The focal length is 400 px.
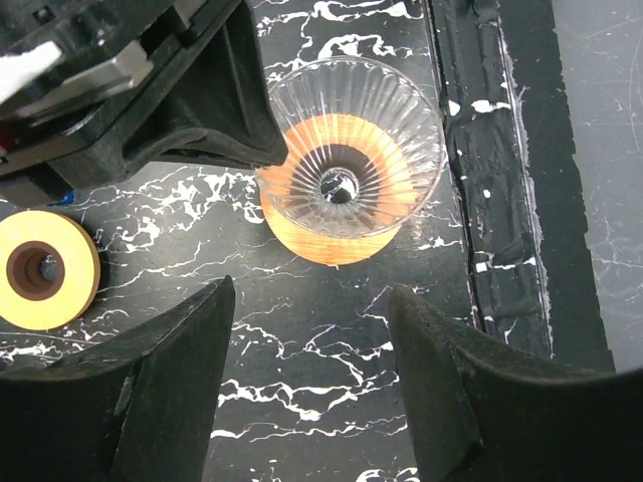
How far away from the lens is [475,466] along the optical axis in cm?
7.2

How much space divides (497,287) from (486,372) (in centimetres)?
37.3

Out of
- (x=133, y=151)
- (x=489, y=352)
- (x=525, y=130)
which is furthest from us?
(x=525, y=130)

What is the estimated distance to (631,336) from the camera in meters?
0.40

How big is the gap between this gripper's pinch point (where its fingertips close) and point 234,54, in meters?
0.10

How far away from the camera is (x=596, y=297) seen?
1.311ft

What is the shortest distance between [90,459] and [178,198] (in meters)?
0.37

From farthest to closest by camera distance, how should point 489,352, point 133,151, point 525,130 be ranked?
point 525,130 → point 133,151 → point 489,352

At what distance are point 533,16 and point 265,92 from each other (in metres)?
0.36

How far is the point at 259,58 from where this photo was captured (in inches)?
6.62

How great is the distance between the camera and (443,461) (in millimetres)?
85

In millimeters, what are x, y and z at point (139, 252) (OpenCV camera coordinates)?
(-184, 9, 413)

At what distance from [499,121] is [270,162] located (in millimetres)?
309

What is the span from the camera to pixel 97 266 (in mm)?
395

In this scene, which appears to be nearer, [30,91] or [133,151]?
[30,91]

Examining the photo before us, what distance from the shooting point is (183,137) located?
12.1 cm

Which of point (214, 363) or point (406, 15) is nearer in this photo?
point (214, 363)

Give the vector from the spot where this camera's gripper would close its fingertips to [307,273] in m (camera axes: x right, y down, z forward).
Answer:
(-0.005, 0.012, 0.259)

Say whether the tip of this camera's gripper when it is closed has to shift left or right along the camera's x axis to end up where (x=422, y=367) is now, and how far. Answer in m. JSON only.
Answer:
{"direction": "right", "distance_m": 0.030}

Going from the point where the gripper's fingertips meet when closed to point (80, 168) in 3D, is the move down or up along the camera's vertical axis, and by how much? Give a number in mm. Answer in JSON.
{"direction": "up", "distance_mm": 38}

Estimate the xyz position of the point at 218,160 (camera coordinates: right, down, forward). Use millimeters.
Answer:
(-42, -37, 173)

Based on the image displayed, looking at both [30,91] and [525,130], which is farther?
[525,130]

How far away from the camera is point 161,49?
108 millimetres

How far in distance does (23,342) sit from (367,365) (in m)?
0.37

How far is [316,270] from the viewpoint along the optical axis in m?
0.41

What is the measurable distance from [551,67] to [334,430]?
434mm

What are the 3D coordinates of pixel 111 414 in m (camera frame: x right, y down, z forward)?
(-0.032, 0.027, 0.062)
